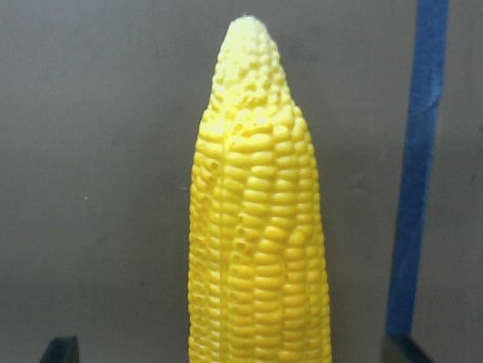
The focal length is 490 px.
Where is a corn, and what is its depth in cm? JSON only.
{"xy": [259, 290], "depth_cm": 15.3}
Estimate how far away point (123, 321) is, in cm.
21.4
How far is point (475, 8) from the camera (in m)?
0.17
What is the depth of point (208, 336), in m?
0.17
